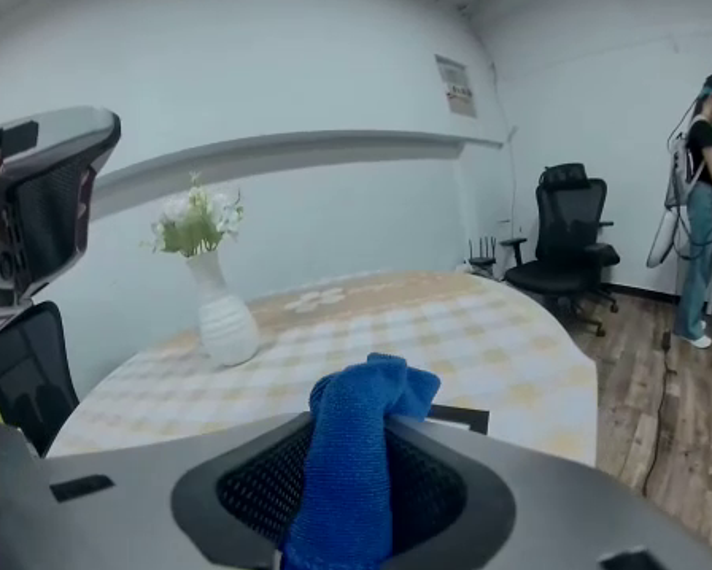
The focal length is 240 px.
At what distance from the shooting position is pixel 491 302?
0.410 m

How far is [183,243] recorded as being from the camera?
32.4 centimetres

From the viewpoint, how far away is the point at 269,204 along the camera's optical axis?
1251mm

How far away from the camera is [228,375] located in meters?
0.353

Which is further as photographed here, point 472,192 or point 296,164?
point 472,192

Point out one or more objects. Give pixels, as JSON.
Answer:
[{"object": "blue cloth", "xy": [353, 443]}]

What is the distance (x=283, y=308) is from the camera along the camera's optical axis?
644 mm

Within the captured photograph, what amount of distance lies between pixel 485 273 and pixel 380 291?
1579 mm

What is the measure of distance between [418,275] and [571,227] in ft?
4.575

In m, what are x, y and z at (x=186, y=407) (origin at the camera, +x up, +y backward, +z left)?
(-0.176, -0.280, 0.248)

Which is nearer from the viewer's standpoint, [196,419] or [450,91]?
[196,419]

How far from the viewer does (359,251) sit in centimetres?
155.8

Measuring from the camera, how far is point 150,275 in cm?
97.8

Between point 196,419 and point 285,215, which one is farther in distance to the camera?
point 285,215

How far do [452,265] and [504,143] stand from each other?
141.4cm

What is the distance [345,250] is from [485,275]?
3.840 ft

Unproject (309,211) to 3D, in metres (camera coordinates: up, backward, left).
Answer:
(0.431, -1.365, 0.273)

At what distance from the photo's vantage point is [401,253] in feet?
5.650
